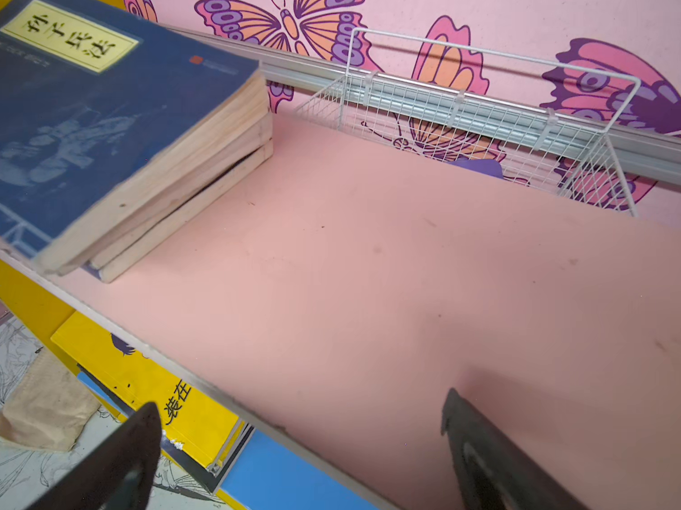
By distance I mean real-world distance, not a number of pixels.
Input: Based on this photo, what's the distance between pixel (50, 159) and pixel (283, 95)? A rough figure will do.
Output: 15 inches
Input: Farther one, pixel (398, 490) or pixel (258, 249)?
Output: pixel (258, 249)
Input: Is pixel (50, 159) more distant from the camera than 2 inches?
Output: yes
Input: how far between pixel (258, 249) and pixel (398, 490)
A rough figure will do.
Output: 4 inches
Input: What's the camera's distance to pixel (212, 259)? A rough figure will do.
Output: 5 inches
